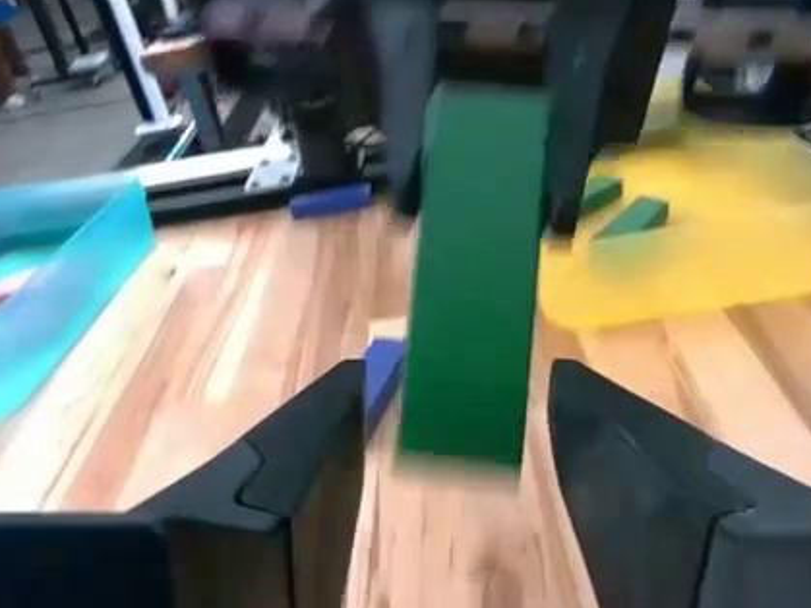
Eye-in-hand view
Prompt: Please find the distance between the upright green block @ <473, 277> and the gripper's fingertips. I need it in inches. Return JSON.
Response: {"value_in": 0.8}

